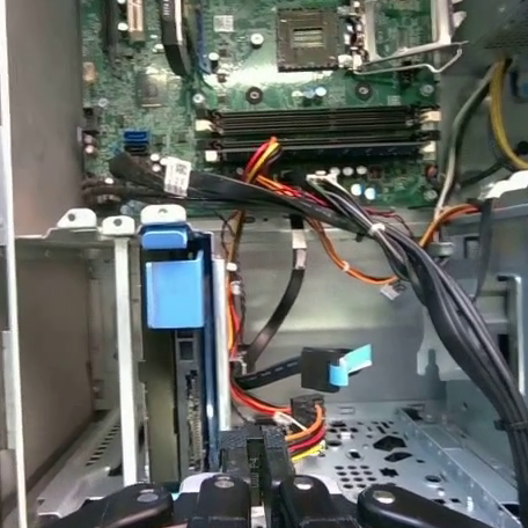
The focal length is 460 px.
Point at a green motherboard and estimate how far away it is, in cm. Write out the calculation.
Location: (266, 38)
Edge pixels: (85, 94), (435, 94)
Apparent span = 435 - 85 = 350 px
Real span ≈ 24.2 cm
Distance = focal length × real span / apparent span = 460 × 24.2 / 350 = 31.8 cm
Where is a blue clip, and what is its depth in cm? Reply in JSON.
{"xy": [357, 360], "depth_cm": 16.5}
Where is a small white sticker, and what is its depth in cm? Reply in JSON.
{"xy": [176, 178], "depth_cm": 24.6}
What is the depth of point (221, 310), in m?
0.19
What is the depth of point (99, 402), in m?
0.33
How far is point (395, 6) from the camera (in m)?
0.31
